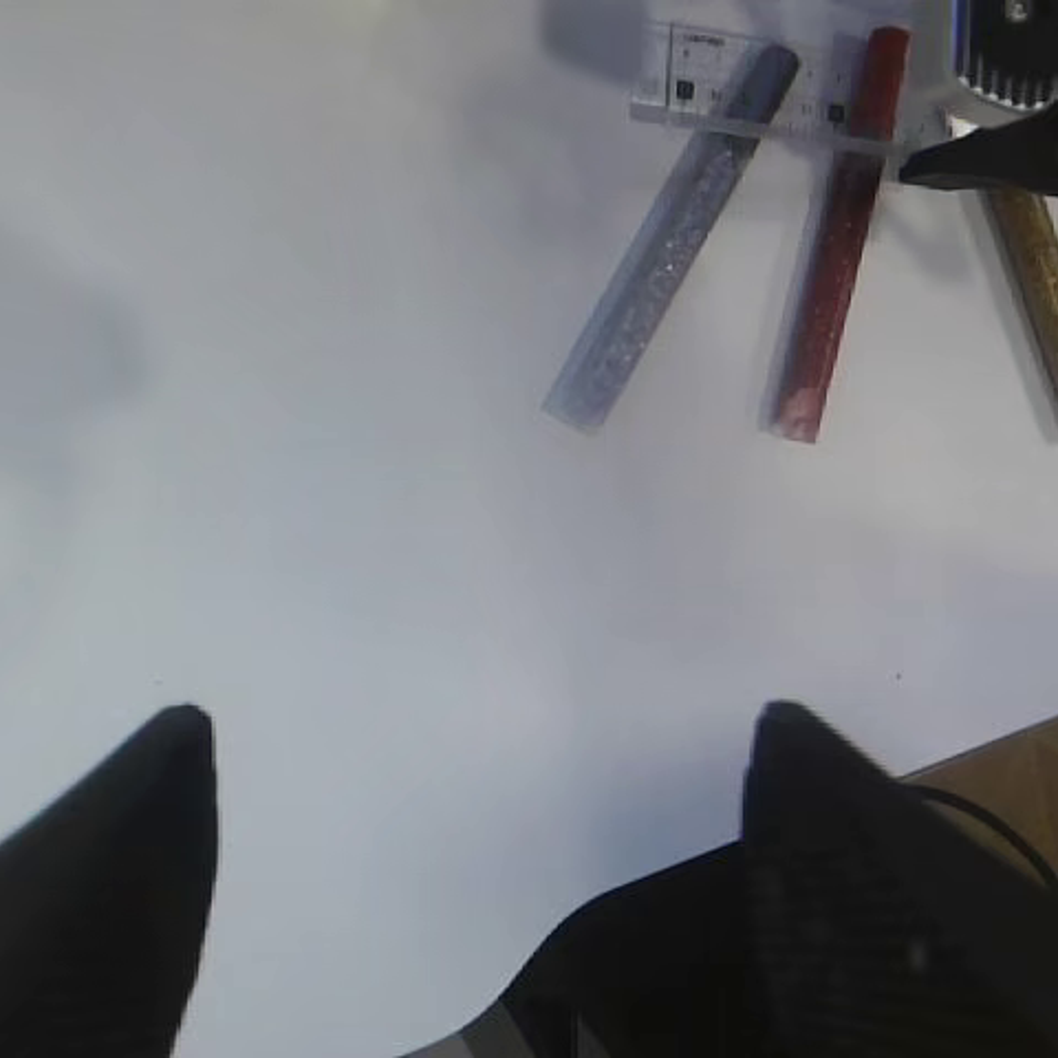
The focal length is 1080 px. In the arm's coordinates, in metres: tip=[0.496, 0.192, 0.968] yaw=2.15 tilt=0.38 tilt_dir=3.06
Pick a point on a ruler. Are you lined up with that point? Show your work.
Ruler: at (691, 67)
Spot straight below the gripper: (310, 552)
Gap right in the picture ≈ 0.117 m
Gap up in the picture ≈ 0.147 m
Picture right, in the arm's axes = (cos(yaw), sin(yaw)) = (cos(2.15), sin(2.15)) = (-0.547, 0.837)
Picture up, in the arm's axes = (-sin(yaw), cos(yaw)) = (-0.837, -0.547)
Move = gap right × picture right + gap up × picture up = 0.117 × (-0.547, 0.837) + 0.147 × (-0.837, -0.547) = (-0.187, 0.018) m
New position = tip + move = (0.496, 0.192) + (-0.187, 0.018) = (0.309, 0.210) m
Length of the move = √((-0.187)² + 0.018²) = 0.188 m
Lined up (within 0.02 m)? 0.188 ≥ 0.02, so no
